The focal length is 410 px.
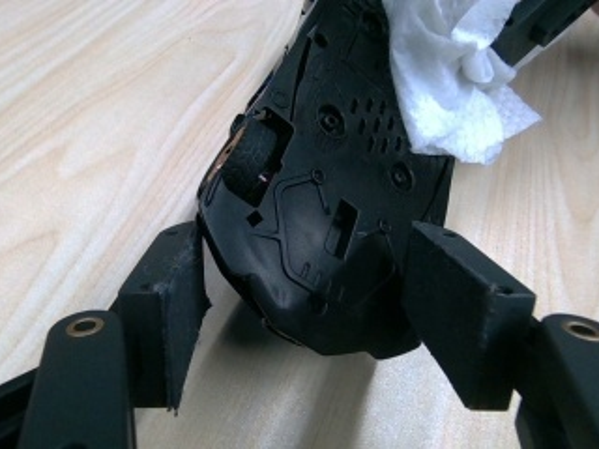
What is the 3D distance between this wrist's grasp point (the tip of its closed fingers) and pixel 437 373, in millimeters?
54

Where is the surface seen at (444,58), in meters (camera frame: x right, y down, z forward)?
(0.037, -0.042, 0.106)

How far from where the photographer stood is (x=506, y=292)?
0.07 meters

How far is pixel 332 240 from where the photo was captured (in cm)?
9.2

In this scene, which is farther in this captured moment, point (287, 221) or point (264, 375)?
point (264, 375)

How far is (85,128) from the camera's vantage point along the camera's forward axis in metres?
0.15

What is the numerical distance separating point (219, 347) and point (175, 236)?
0.04 meters

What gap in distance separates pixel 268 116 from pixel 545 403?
0.07m

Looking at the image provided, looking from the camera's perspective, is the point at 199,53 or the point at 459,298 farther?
the point at 199,53

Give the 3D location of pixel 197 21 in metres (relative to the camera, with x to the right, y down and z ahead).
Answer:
(-0.051, -0.101, 0.197)

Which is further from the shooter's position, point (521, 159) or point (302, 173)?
point (521, 159)

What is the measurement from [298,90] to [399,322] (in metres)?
0.06

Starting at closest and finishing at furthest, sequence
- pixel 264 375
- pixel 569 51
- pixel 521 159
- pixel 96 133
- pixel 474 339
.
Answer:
pixel 474 339 → pixel 264 375 → pixel 96 133 → pixel 521 159 → pixel 569 51

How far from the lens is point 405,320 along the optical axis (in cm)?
9.7

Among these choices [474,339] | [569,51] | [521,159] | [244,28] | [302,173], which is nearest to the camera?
[474,339]

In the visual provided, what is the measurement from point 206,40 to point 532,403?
0.618 ft

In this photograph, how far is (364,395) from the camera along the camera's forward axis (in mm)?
115

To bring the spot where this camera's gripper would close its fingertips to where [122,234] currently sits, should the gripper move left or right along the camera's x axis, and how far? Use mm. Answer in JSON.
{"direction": "left", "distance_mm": 59}

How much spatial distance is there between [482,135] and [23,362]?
0.468 feet

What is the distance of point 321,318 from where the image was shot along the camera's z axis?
86mm

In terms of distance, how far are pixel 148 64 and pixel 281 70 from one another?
0.355ft

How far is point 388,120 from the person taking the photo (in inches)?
4.20

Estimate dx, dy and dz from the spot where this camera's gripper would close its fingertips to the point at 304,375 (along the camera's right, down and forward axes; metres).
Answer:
(0.000, 0.035, 0.001)

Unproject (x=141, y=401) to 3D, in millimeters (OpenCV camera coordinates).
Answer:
(-27, 30, 68)

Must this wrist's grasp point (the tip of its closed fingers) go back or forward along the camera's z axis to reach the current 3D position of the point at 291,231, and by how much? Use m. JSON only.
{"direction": "back", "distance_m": 0.026}

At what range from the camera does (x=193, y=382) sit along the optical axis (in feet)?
0.36

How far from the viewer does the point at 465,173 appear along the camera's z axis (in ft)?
0.56
